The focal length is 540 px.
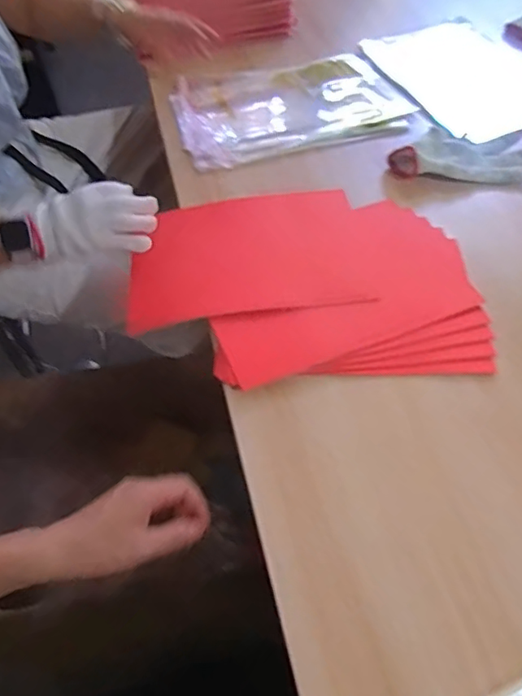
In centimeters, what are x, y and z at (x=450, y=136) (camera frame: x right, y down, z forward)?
(27.9, -31.2, 80.2)

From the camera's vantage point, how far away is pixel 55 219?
658 mm

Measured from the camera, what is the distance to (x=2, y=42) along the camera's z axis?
2.450 ft

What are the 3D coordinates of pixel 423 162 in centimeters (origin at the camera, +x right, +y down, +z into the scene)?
(22.3, -25.5, 74.7)

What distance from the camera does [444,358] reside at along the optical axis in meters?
0.580

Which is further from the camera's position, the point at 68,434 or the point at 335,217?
the point at 68,434

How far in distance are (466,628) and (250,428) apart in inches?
9.80

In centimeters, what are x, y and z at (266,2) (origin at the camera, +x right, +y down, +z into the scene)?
(1.0, -63.1, 99.4)

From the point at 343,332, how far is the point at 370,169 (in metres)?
0.300

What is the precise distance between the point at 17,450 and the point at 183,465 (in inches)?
13.97

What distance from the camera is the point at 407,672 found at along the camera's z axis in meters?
0.415

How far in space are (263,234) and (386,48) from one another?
0.572m

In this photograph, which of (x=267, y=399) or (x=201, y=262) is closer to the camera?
(x=267, y=399)

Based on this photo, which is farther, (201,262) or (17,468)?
(17,468)

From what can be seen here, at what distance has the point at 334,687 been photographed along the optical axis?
1.358ft

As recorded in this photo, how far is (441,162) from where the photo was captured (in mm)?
752

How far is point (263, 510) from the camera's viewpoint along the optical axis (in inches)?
19.37

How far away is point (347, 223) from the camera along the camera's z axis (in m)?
0.699

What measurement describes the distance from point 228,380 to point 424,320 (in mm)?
228

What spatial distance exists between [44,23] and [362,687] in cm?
101.0

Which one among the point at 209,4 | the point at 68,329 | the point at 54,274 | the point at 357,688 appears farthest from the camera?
the point at 68,329

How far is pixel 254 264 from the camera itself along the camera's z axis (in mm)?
650

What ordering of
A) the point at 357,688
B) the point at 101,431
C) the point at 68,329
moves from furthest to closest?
the point at 68,329
the point at 101,431
the point at 357,688
